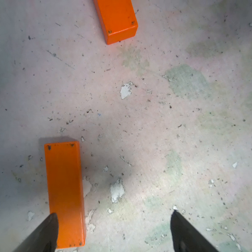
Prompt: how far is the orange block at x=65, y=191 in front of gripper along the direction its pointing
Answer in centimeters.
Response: About 2.2 centimeters.

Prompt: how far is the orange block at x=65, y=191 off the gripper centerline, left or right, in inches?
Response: 1.6 inches to the left.

